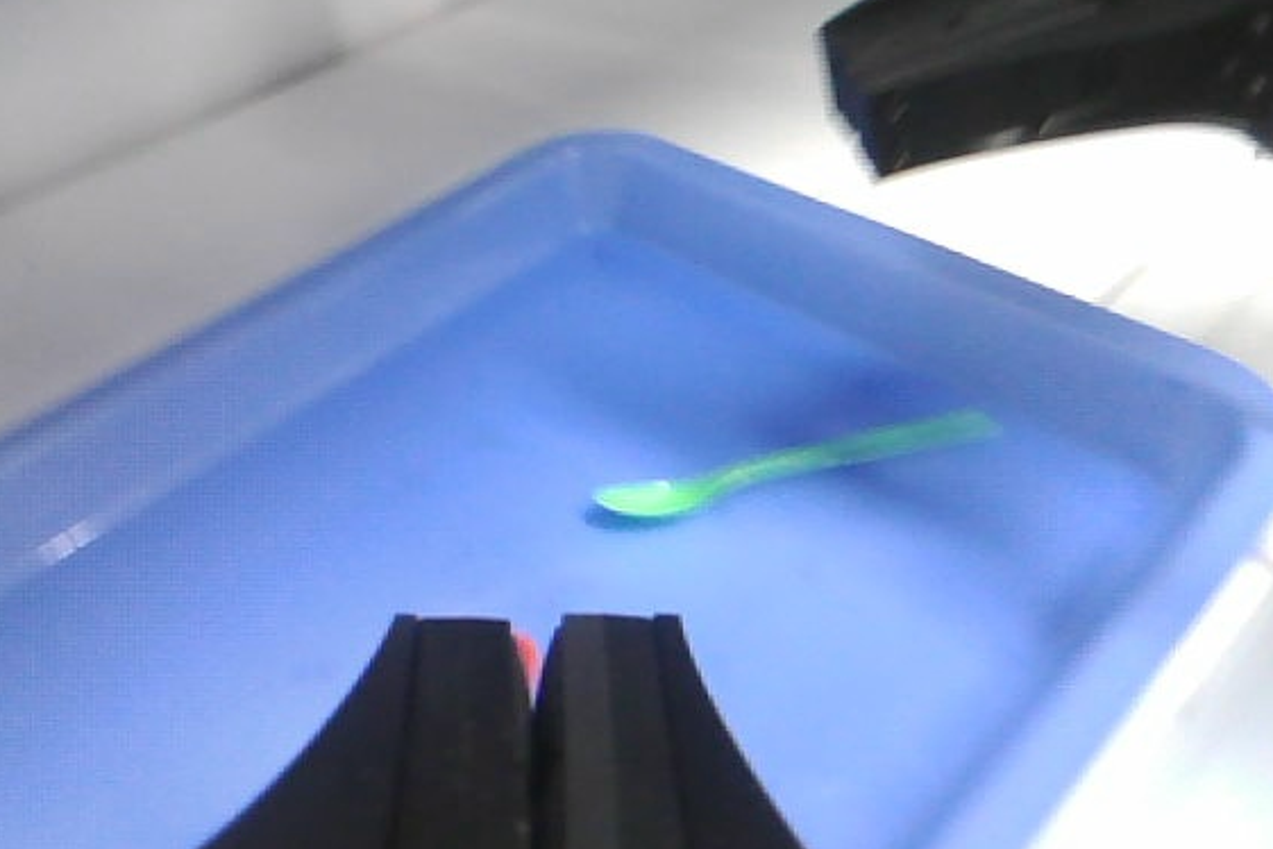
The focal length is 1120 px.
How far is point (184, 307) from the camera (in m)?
0.405
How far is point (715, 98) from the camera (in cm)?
49.1
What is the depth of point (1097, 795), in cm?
23.3
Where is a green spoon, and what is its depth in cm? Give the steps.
Location: (686, 493)
Edges: (607, 508), (997, 424)
Apparent span = sqrt((997 - 607)**2 + (508 - 424)**2) = 399 px
Real span ~ 11.3 cm
Depth = focal length * real span / apparent span = 1120 * 11.3 / 399 = 31.7 cm
